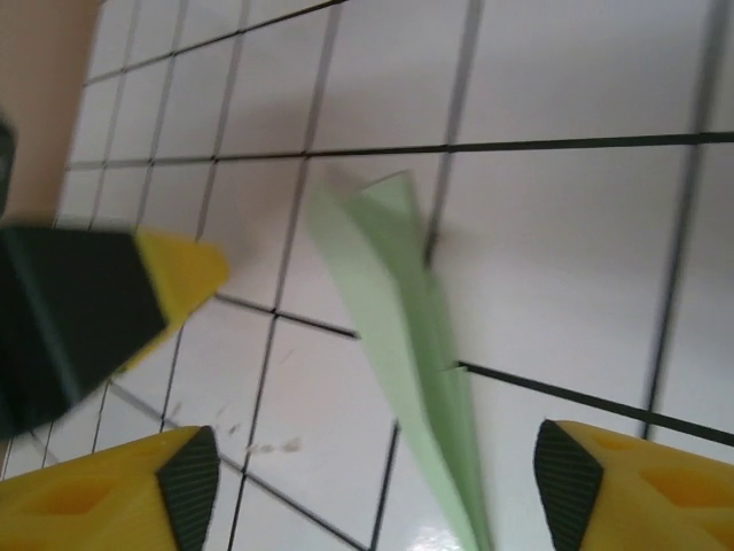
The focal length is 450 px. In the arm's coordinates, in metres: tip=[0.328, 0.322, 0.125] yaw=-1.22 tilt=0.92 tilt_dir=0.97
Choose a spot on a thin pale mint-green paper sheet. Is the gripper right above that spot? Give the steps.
Thin pale mint-green paper sheet: pixel (368, 234)
Where the gripper would land: (546, 416)
Error right in the picture ~ -0.082 m
Error up in the picture ~ 0.093 m
Picture right, in the arm's axes = (cos(yaw), sin(yaw)) = (cos(-1.22), sin(-1.22)) = (0.344, -0.939)
Picture up, in the arm's axes = (-sin(yaw), cos(yaw)) = (0.939, 0.344)
Move = error right * picture right + error up * picture up = -0.082 * (0.344, -0.939) + 0.093 * (0.939, 0.344) = (0.059, 0.109) m
Goal = tip + move = (0.328, 0.322) + (0.059, 0.109) = (0.387, 0.431) m
Distance to move = sqrt(0.059**2 + 0.109**2) = 0.124 m
Lined up (within 0.02 m)? 0.124 >= 0.02, so no
